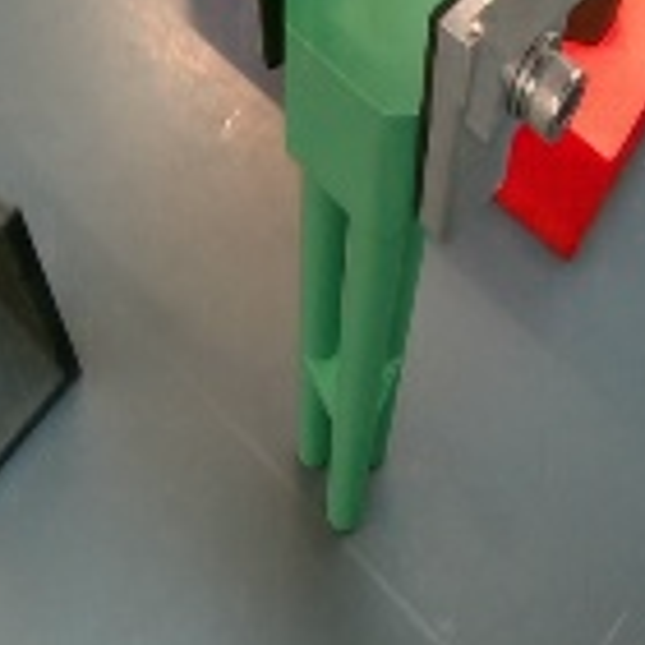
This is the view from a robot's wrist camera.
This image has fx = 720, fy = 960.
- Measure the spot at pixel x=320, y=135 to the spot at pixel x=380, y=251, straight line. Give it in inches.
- Around 0.9 in.
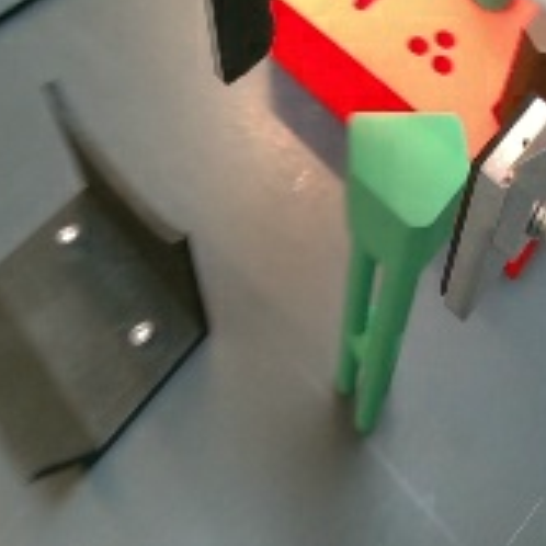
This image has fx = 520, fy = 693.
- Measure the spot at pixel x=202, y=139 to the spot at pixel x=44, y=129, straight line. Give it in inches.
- Around 4.5 in.
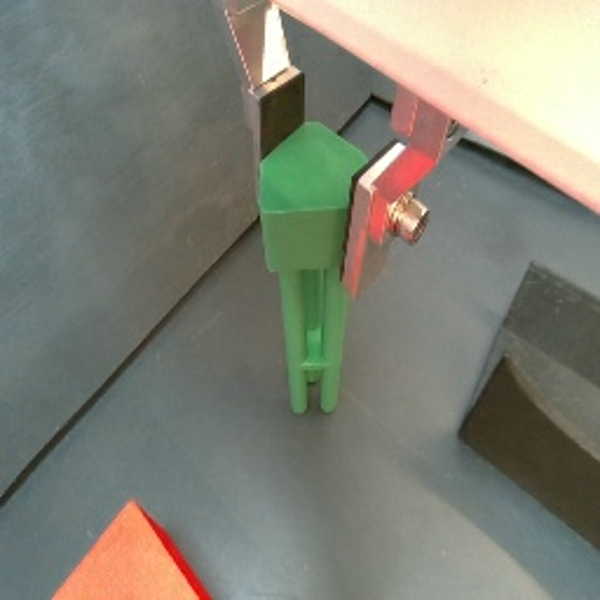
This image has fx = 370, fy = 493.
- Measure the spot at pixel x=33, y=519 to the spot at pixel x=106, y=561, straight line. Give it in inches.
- Around 3.8 in.
